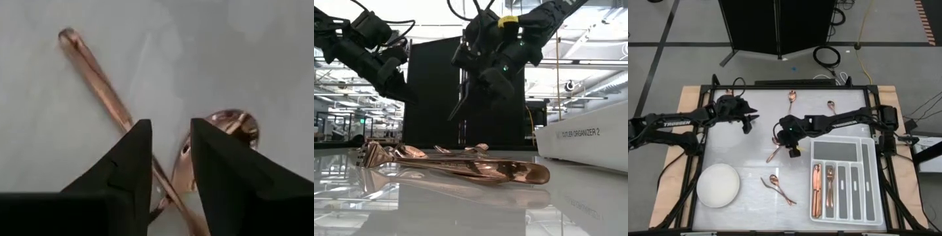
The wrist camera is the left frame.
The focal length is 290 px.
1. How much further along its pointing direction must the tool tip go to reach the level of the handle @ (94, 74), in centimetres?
7.3 cm
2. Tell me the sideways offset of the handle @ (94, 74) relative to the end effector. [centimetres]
Left by 3.9 cm
